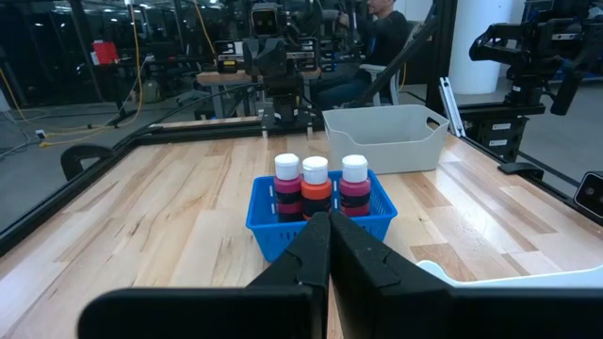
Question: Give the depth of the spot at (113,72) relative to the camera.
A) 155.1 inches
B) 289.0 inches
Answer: A) 155.1 inches

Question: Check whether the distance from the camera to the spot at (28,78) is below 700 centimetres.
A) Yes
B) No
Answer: A) Yes

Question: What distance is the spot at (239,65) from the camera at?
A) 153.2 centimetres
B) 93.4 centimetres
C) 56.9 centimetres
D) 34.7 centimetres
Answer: C) 56.9 centimetres

